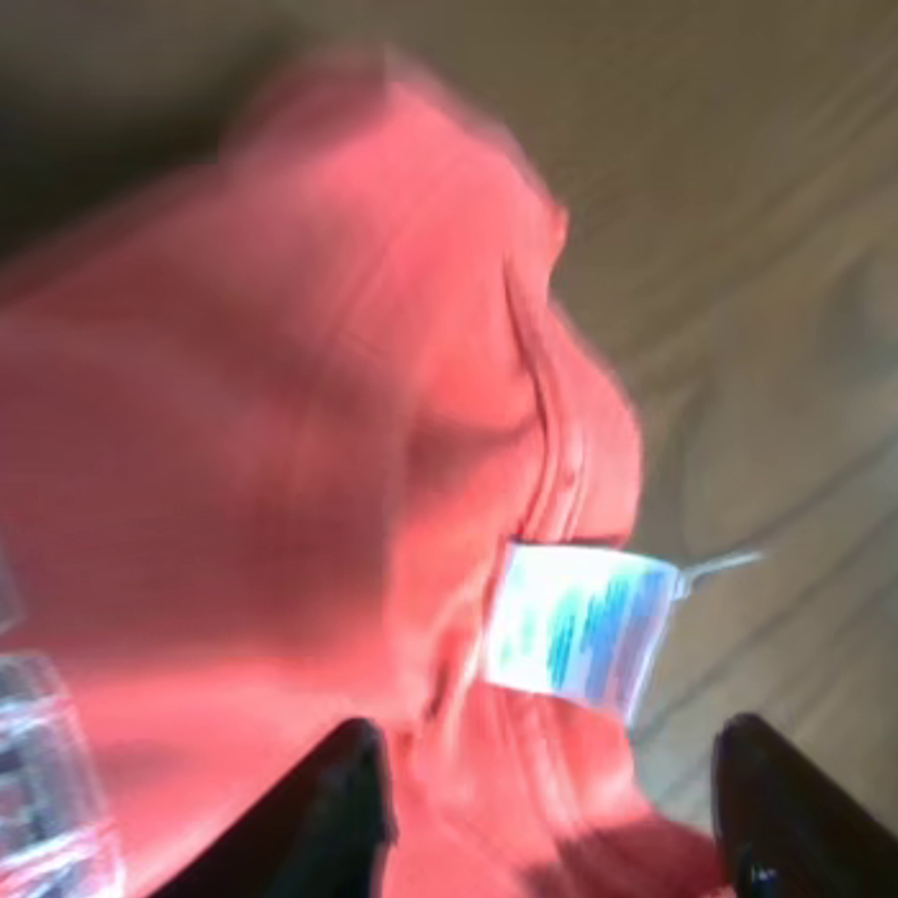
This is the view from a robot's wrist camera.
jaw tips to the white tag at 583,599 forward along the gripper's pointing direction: 4 inches
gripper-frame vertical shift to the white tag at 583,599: 2 inches down
